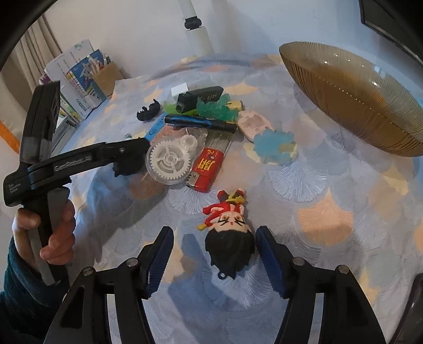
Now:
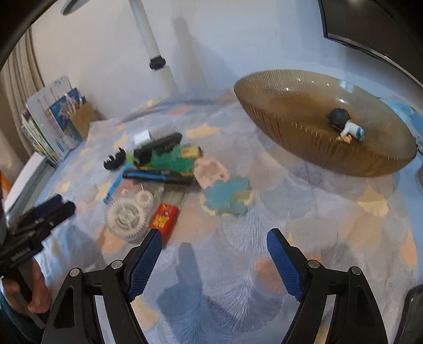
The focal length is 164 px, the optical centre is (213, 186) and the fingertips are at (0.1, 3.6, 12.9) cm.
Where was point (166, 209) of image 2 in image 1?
[212, 154]
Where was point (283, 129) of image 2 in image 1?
[328, 91]
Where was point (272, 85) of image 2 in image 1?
[310, 55]
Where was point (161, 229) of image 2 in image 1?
[206, 172]
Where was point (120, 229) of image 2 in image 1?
[163, 171]
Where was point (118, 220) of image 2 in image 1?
[161, 163]
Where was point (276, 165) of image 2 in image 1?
[315, 127]
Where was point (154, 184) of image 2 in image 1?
[197, 130]
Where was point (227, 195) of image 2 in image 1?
[274, 145]
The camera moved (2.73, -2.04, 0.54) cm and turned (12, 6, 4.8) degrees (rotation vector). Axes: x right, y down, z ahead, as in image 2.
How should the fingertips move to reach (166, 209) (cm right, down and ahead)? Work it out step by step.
Match in image 1: (212, 154)
Lens distortion: small
With the camera's turn undone = (212, 154) rotated by (-12, -6, -4.8) degrees = (194, 190)
Disparity in x = 194 - 166 = 28 px
Pixels from centre = 194 - 213 = -19 px
Depth = (focal length * move right - pixels from centre * move ahead) / disparity = (164 * 2.73 - (-19) * 0.54) / 28 = (447.72 - (-10.26)) / 28 = 457.98 / 28 = 16.4 cm
Right of the camera = (x - centre x) * depth / focal length = (166 - 213) * 16.4 / 164 = -4.7 cm
Down from the camera = (y - centre y) * depth / focal length = (209 - 186) * 16.4 / 164 = 2.3 cm
From the fingertips = (right, down, depth) - fingertips = (-4.7, 2.3, 16.4) - (0.1, 3.6, 12.9) = (-4.8, -1.3, 3.5) cm
Between the fingers? no
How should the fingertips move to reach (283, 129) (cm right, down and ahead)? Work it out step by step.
Match in image 1: (328, 91)
Lens distortion: too large to triangulate
Depth: about 11.6 cm
Right of the camera: about 5.6 cm
Down from the camera: about -4.6 cm
From the fingertips = (right, down, depth) - fingertips = (5.6, -4.6, 11.6) - (0.1, 3.6, 12.9) = (5.5, -8.2, -1.3) cm
Between the fingers? no
